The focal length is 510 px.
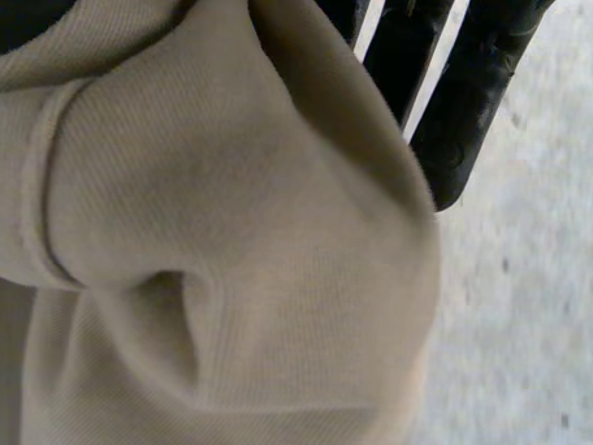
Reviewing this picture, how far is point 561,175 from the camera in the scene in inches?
18.97

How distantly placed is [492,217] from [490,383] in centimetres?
14.1

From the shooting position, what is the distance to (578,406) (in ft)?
1.434

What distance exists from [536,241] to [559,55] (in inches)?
7.71

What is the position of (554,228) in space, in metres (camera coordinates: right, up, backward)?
(0.231, -0.005, -0.470)

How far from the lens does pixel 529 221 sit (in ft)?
1.540

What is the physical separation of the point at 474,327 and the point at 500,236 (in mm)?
85

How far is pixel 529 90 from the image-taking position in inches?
19.76

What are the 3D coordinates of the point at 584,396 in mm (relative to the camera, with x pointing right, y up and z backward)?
(238, -143, -439)

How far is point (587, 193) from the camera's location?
47.9 cm

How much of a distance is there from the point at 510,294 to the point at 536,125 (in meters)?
0.165

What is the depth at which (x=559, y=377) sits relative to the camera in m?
0.441

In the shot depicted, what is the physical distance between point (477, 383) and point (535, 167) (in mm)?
203

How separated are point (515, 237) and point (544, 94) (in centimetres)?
15.0

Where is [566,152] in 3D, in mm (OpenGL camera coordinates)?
(253, 66, -487)

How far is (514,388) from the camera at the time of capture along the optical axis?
1.435ft

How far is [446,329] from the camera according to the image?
44.5cm

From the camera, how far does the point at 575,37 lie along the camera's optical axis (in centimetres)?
51.9
